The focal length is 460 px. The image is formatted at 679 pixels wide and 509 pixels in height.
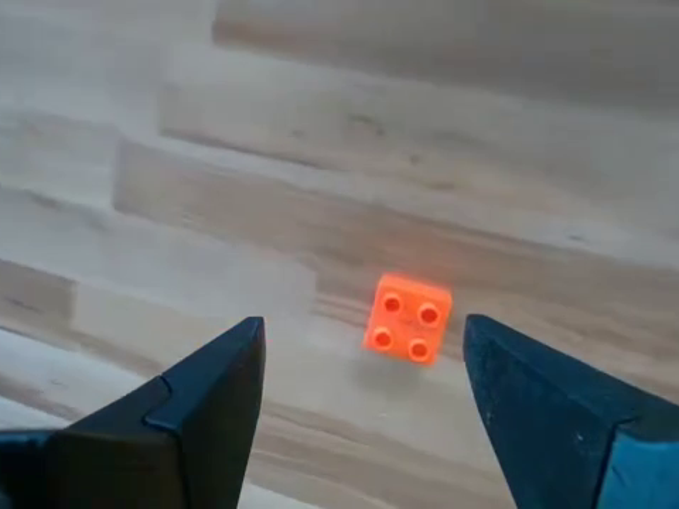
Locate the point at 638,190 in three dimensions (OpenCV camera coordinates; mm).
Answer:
(127, -27, 197)

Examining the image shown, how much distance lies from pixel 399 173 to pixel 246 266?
90 mm

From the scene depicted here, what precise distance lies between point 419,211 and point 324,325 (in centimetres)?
7.4

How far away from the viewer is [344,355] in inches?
9.16

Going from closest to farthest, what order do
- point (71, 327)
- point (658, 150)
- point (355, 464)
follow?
point (658, 150), point (355, 464), point (71, 327)

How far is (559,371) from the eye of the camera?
0.08 m

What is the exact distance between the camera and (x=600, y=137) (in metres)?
0.20

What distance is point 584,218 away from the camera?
0.20m

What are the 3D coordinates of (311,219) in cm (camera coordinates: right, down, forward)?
(-1.4, -1.7, 22.5)

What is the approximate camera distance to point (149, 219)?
0.24m

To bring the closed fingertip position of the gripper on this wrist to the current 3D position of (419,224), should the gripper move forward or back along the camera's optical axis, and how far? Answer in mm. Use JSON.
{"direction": "forward", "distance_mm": 107}

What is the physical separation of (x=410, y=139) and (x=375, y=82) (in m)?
0.03

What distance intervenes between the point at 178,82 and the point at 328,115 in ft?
0.26

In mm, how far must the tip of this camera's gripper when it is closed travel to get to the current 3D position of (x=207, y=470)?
51

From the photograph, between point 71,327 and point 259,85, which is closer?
point 259,85

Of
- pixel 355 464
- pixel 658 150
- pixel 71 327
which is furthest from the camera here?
pixel 71 327

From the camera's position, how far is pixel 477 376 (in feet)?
0.33

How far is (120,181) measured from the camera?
0.24 meters

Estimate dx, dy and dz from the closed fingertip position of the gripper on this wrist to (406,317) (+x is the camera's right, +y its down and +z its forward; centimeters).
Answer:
(2.2, 0.9, 9.3)

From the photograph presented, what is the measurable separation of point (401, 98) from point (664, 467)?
18.4cm

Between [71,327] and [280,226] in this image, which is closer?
[280,226]

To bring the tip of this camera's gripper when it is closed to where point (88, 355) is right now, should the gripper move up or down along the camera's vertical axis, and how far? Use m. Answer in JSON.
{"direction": "down", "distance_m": 0.040}

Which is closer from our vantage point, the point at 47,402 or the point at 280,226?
the point at 280,226

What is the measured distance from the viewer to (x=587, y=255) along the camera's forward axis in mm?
205

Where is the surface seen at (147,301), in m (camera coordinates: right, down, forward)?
(-0.105, 0.026, 0.249)

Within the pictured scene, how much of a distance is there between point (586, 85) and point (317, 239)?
135 mm

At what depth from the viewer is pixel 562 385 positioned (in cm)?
7.1
